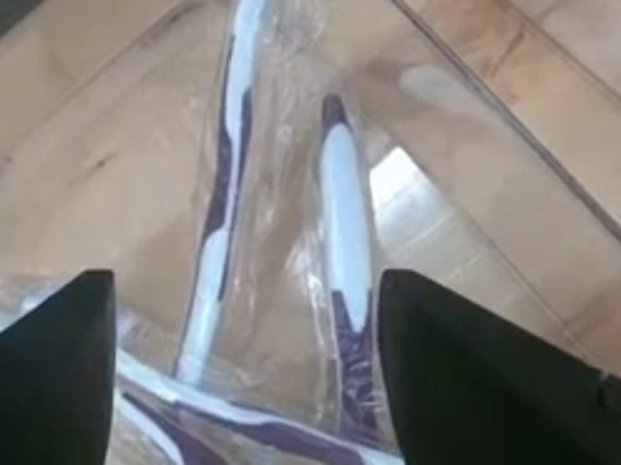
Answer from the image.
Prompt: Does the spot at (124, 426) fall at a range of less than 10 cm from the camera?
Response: No

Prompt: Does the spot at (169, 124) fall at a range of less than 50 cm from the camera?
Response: Yes

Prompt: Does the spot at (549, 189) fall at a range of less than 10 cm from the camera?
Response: No

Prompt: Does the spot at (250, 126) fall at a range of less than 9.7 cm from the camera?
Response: No

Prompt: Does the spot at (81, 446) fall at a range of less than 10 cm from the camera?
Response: Yes

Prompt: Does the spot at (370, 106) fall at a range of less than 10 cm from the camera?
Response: No

